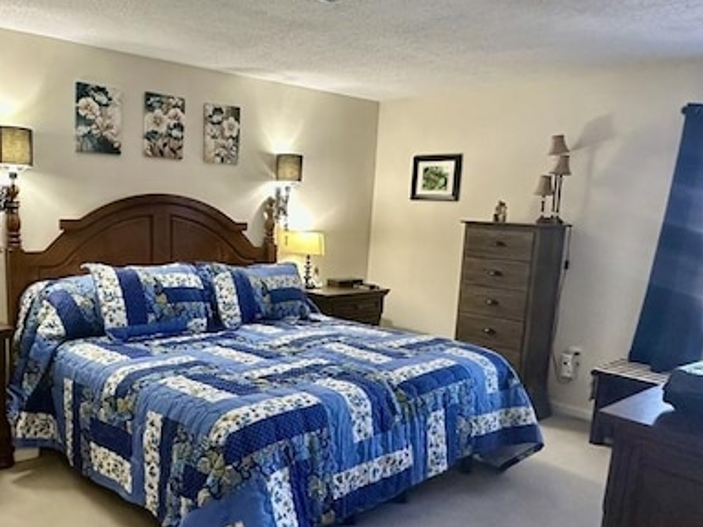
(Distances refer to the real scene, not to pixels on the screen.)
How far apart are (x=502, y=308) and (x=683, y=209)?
3.91 ft

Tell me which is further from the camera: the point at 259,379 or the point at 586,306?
the point at 586,306

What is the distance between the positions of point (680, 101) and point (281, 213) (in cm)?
267

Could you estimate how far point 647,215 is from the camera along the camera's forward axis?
4.36m

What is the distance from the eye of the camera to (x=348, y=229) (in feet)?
18.2

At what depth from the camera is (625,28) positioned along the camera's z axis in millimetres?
3439

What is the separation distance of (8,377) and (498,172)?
12.2 ft

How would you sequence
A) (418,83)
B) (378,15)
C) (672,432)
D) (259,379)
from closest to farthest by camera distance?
(672,432) → (259,379) → (378,15) → (418,83)

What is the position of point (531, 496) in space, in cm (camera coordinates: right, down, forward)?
(89, 118, 323)

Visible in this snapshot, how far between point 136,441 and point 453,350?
174 centimetres

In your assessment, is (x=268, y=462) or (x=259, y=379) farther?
(x=259, y=379)

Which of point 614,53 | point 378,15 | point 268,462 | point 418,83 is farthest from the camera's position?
point 418,83

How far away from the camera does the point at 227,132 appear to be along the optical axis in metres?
4.53

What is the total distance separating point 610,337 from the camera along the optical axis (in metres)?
4.49

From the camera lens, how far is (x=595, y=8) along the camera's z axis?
3107 mm

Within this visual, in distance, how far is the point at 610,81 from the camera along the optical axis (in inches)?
176

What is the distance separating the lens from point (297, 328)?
3.82m

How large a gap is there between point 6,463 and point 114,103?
226cm

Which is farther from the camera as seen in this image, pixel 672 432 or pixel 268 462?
pixel 268 462

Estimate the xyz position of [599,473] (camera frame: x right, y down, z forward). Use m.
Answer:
(1.35, 1.17, 3.63)

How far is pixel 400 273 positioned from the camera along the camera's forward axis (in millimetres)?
5594

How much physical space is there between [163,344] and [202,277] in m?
0.70
